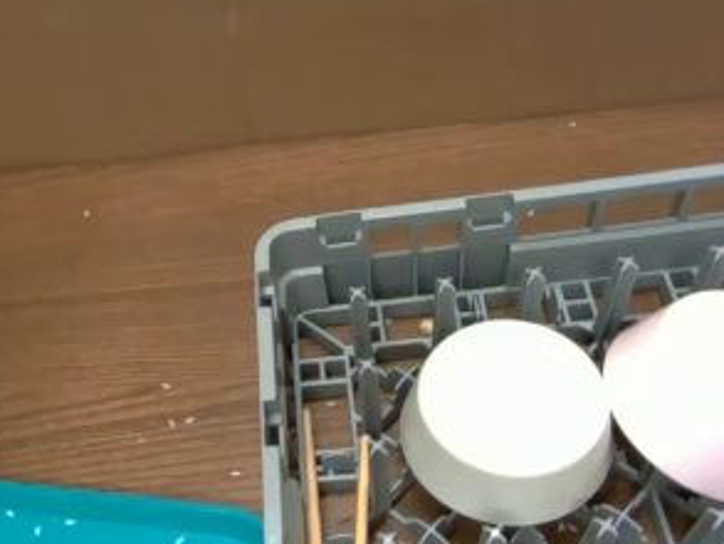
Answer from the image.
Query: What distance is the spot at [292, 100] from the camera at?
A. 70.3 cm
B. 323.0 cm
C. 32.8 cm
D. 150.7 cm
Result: A
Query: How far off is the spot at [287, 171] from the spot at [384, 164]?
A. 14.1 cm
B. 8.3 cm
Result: B
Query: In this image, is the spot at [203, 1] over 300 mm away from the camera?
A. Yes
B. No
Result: A
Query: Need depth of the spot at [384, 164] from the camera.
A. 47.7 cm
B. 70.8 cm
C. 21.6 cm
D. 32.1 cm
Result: B
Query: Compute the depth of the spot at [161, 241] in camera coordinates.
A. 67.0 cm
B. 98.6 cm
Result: A
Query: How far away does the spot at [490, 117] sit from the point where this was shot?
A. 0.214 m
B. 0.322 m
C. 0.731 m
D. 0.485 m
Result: C
